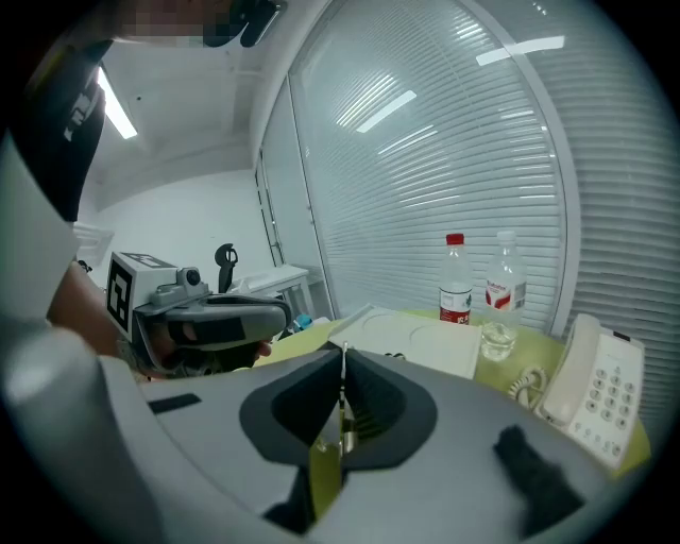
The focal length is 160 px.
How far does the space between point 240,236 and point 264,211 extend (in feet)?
1.924

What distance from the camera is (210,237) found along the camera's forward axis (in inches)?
88.34

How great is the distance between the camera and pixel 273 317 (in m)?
0.126

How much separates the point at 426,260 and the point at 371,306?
0.865 ft

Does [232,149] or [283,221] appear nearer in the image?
[283,221]

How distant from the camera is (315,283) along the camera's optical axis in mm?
1281

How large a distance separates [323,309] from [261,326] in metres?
1.207

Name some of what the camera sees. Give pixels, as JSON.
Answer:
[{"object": "telephone", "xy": [593, 385]}]

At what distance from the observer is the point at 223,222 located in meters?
2.325

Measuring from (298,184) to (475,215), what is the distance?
1118 mm

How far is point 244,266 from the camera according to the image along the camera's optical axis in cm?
252.4

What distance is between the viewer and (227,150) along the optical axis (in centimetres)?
220.1

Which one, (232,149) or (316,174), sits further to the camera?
(232,149)

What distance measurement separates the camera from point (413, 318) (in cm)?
29.7

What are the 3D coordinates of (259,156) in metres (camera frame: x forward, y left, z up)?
(1.867, 1.176, 1.636)

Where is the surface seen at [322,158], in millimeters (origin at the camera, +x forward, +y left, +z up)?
(765, 105, 608)

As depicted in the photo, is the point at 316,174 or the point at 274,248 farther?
the point at 274,248

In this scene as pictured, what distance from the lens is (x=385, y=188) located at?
0.530 meters
